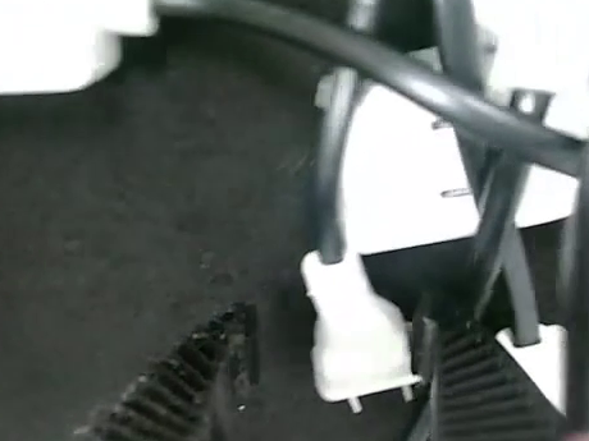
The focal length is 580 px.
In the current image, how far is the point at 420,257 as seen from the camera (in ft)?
0.401

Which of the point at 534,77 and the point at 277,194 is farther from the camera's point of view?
the point at 277,194

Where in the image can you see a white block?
(412,173)

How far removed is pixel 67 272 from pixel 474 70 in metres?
0.093

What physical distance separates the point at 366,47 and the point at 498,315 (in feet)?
0.232

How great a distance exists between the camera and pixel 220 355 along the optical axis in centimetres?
11.0

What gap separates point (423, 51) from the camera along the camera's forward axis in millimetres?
104

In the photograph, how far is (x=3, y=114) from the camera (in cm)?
11.2

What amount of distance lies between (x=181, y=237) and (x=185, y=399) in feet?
0.120

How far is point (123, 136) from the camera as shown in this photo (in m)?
0.113

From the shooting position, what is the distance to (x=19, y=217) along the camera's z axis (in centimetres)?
12.2

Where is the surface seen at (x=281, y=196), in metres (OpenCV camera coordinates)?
(-0.003, -0.005, 0.117)

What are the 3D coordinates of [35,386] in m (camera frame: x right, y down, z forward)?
(-0.063, 0.041, 0.142)

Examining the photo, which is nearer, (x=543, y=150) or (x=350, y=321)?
(x=543, y=150)

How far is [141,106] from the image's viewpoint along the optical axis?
0.110 metres

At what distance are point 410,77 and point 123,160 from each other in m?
0.060

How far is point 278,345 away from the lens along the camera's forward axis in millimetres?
134

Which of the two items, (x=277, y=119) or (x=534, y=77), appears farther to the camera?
(x=277, y=119)
